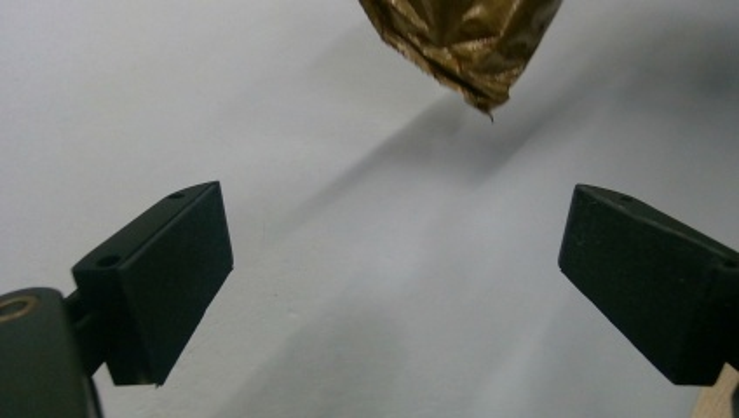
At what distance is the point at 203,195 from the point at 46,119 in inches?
7.29

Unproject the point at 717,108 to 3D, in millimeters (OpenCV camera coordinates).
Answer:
(206, -60, 223)

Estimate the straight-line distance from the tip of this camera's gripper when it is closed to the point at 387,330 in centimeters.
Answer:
5.2

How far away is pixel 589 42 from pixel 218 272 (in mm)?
286

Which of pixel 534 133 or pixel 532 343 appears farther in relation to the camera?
pixel 534 133

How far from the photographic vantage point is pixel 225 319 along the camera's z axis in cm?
14.1

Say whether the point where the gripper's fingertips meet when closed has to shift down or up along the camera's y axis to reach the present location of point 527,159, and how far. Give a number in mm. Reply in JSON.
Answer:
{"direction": "up", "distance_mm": 28}

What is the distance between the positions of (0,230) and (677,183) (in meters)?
0.313

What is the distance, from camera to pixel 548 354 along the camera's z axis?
13.6 cm

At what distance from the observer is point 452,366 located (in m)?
0.133

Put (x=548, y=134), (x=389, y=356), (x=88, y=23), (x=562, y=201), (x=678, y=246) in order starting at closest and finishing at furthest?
(x=678, y=246), (x=389, y=356), (x=562, y=201), (x=548, y=134), (x=88, y=23)

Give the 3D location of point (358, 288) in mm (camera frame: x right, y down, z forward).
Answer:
(-5, 31, 150)

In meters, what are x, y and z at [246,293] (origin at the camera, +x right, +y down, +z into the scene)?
(-0.048, 0.033, 0.148)

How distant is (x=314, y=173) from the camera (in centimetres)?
18.5

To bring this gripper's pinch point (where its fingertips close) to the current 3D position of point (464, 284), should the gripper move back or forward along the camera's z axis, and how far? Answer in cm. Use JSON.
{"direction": "forward", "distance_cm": 4.0}

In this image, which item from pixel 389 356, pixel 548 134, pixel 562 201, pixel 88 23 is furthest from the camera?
pixel 88 23

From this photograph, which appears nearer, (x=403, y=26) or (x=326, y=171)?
(x=403, y=26)

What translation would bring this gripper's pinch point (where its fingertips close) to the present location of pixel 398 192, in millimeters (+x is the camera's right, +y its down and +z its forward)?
(4, -10, 67)

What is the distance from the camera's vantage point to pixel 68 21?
0.265 metres

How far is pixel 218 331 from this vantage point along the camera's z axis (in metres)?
0.138

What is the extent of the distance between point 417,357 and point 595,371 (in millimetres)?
63

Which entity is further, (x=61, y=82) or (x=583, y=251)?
(x=61, y=82)

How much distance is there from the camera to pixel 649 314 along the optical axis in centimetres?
6.8

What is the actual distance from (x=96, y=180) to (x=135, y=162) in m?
0.018

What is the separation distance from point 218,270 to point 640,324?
9.2 centimetres

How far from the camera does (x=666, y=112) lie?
0.219m

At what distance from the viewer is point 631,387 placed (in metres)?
0.130
